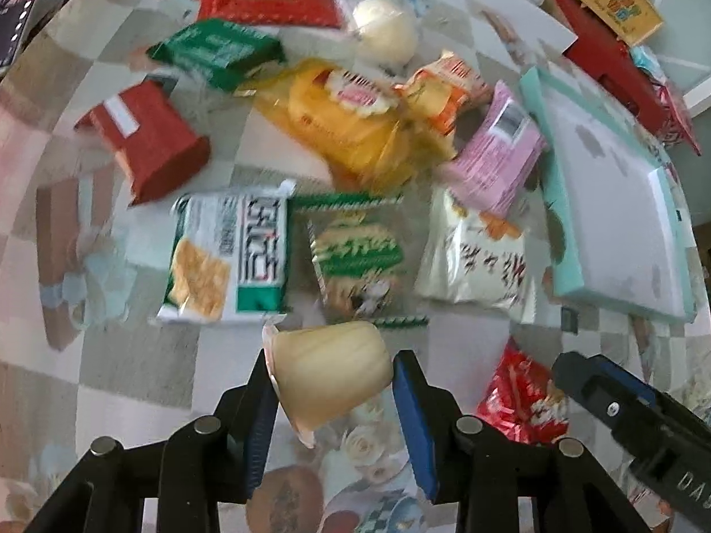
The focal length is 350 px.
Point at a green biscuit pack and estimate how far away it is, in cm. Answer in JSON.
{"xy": [358, 257], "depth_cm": 17.2}
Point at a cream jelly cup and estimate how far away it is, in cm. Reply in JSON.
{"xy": [329, 372], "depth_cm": 9.4}
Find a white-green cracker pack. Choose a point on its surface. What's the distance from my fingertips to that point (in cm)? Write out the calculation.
Where the fingertips would meet: pixel (333, 362), depth ~ 13.1 cm
White-green cracker pack: pixel (227, 257), depth ~ 14.9 cm
Forward = object depth - fingertip depth = 14.9 - 13.1 = 1.8 cm
Right of the fingertips ~ -4.6 cm
Down from the fingertips ~ -4.0 cm
Total distance = sqrt(forward**2 + right**2 + down**2) = sqrt(1.8**2 + (-4.6)**2 + (-4.0)**2) = 6.4 cm
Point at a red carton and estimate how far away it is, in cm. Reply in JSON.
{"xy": [153, 137], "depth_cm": 15.2}
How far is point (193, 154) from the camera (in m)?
0.16
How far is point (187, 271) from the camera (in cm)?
14.3
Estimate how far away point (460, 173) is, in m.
0.21
